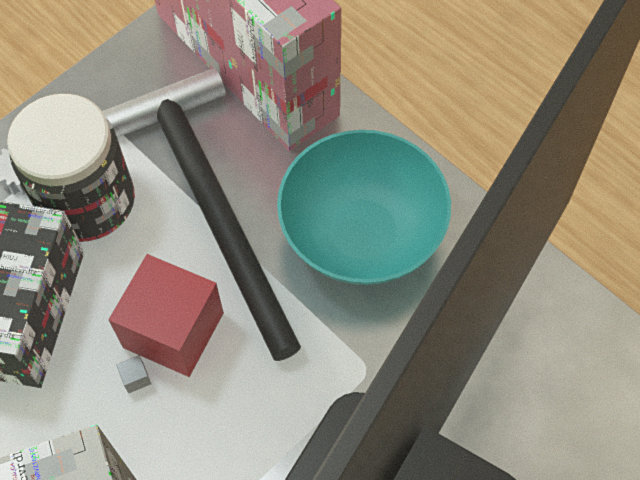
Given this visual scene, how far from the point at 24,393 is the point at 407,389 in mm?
528

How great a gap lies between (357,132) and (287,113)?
0.203 ft

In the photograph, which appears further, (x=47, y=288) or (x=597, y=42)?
(x=47, y=288)

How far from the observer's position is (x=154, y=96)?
91.7 cm

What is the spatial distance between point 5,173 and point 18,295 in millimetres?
160

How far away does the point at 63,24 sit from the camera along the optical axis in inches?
68.93

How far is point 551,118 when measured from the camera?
0.383m

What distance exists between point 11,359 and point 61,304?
0.085 meters

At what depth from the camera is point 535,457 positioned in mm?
793

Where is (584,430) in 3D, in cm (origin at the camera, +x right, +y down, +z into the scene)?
(20.9, 15.0, 80.2)

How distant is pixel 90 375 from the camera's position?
0.826 meters

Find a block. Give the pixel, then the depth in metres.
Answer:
(133, 374), 0.805 metres

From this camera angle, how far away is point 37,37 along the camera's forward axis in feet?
5.705

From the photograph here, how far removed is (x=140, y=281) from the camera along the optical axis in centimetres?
79.5

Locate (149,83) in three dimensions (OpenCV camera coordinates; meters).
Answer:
(-0.160, -0.147, 0.955)

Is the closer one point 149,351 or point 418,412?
point 418,412

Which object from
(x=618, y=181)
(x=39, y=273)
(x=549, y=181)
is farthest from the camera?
(x=618, y=181)

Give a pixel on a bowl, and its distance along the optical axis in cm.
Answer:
(364, 206), 89.0 cm

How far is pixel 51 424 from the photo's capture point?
0.808m
